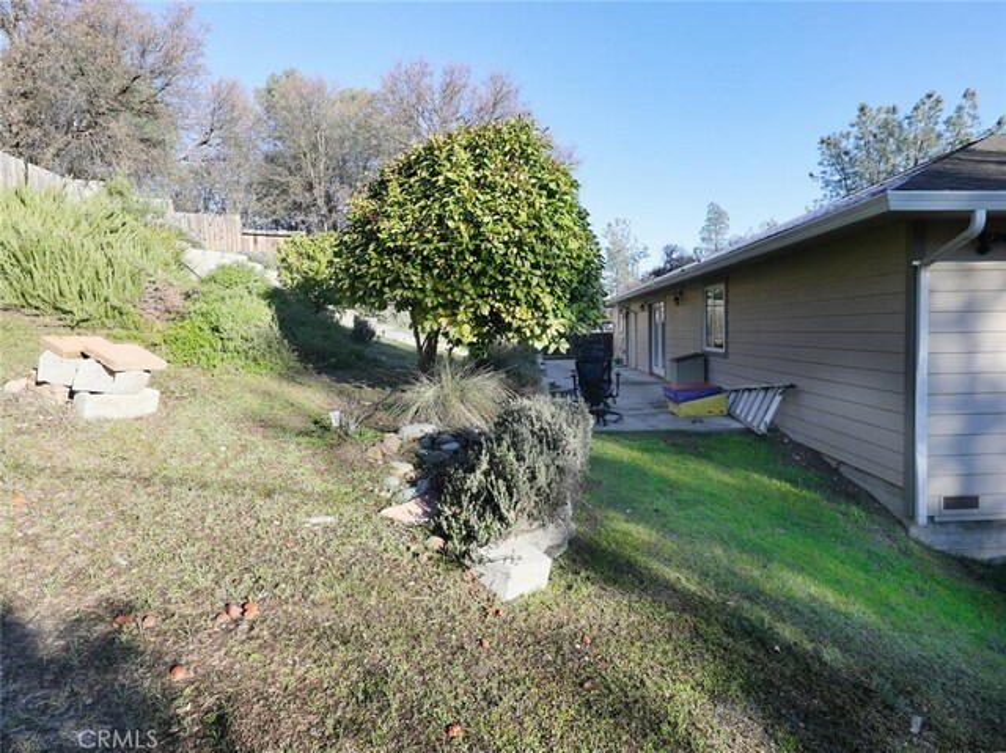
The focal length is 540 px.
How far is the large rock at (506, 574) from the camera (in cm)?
272.3
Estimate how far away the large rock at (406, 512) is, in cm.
327.7
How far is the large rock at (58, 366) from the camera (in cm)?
403.9
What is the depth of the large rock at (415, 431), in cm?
450.4
